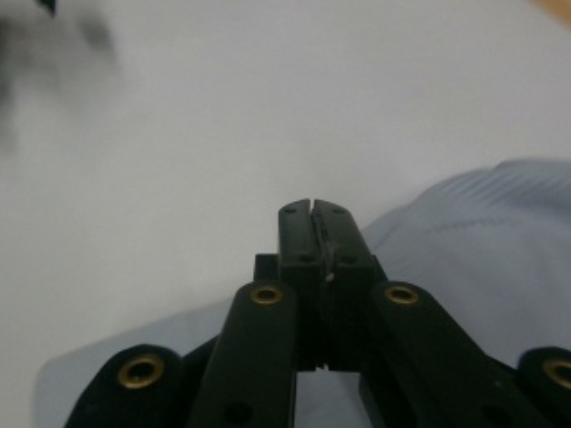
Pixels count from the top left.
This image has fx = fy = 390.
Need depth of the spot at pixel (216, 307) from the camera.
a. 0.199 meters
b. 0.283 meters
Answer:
a.
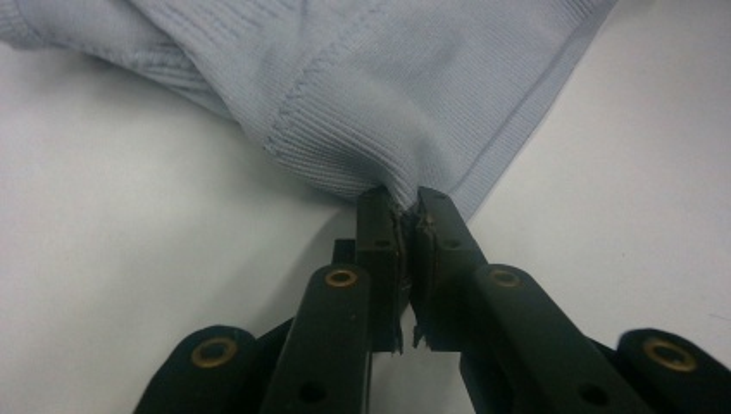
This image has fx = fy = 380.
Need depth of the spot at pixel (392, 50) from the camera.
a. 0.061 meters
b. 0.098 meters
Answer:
b.
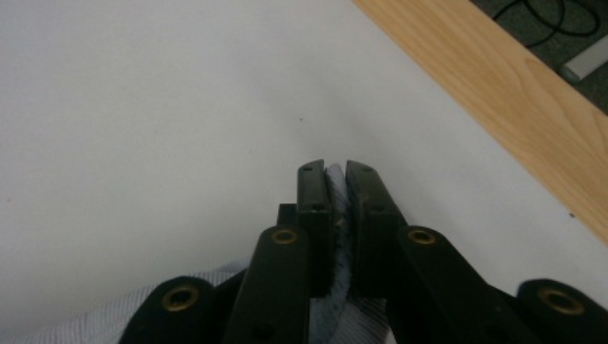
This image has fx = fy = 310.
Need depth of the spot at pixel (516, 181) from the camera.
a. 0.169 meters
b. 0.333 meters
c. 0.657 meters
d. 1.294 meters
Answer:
a.
